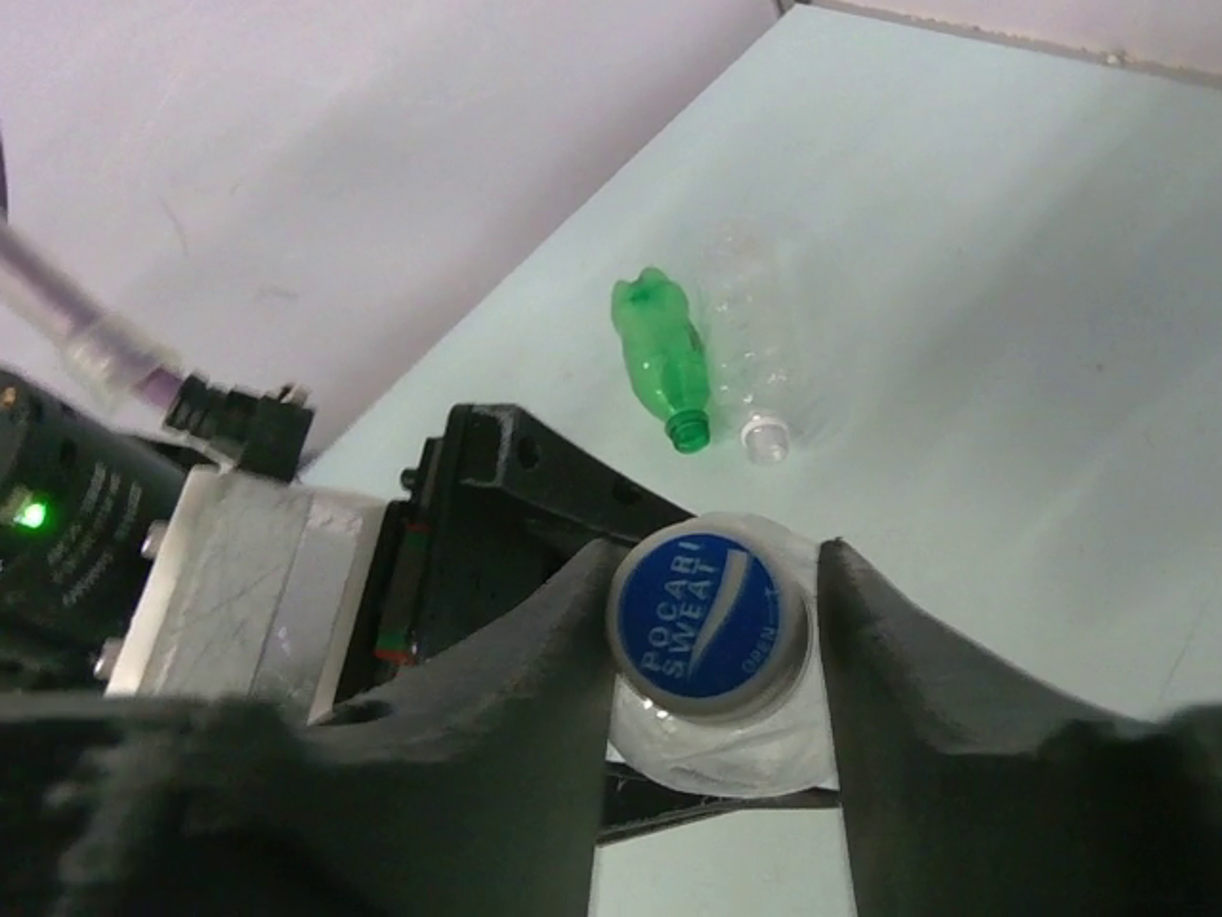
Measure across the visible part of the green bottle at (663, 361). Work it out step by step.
True size ≈ 5.7 cm
Endpoints: (628, 373), (701, 350)
Size in pixels = √((701 − 628)² + (373 − 350)²) = 77 px
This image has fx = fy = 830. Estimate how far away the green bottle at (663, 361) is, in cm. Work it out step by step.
Depth = focal length × true size ÷ size in pixels = 830 × 5.7 ÷ 77 = 61.4 cm
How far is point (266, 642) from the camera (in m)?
0.125
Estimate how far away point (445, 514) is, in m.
0.186
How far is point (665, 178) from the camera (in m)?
0.797
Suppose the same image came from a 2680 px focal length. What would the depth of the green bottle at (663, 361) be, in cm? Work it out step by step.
Depth = focal length × true size ÷ size in pixels = 2680 × 5.7 ÷ 77 = 198.4 cm
